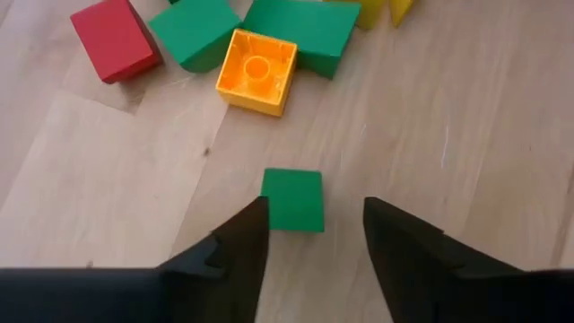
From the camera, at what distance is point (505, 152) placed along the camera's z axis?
0.157 meters

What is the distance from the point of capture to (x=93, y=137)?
0.157 meters

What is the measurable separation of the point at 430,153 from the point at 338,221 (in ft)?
0.203

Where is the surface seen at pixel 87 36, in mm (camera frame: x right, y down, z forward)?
(-100, -63, 142)

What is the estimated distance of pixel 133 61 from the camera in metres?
0.141

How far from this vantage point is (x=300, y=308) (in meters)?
0.147

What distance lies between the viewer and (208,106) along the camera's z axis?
0.159m

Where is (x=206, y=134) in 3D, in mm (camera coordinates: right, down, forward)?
(-45, -16, 158)

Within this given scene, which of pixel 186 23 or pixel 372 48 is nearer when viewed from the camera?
pixel 186 23

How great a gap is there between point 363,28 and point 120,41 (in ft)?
0.421

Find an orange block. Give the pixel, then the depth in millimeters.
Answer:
(258, 72), 146 millimeters

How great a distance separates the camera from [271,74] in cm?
14.3

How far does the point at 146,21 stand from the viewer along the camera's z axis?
0.165 metres

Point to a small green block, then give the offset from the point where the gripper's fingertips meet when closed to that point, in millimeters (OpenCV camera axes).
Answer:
(293, 199), offset (-8, -3, 23)

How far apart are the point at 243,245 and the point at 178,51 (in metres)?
0.113

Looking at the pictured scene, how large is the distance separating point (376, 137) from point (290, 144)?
0.154ft

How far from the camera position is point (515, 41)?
0.539 feet
